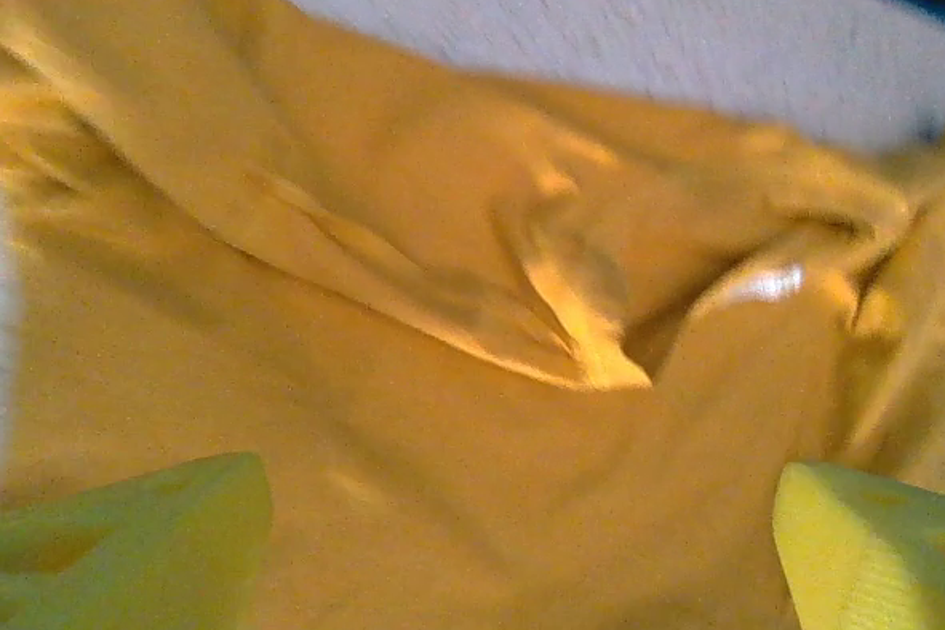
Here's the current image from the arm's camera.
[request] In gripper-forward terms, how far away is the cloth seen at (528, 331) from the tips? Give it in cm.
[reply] 14.7 centimetres
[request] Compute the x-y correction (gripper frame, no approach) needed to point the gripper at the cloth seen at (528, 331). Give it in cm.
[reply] right: 0.3 centimetres, down: 6.8 centimetres
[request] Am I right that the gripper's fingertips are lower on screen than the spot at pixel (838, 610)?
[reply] no
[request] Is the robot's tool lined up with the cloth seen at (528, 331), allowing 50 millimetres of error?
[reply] no
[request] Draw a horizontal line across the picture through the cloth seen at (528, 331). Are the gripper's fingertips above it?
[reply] no
